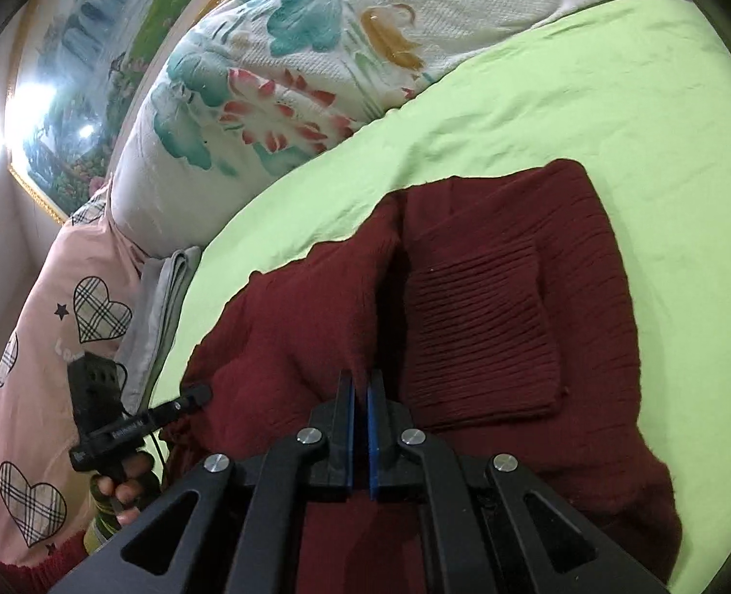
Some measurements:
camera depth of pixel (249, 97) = 38 cm
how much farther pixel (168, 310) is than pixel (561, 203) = 45 cm
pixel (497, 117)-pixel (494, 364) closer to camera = pixel (494, 364)
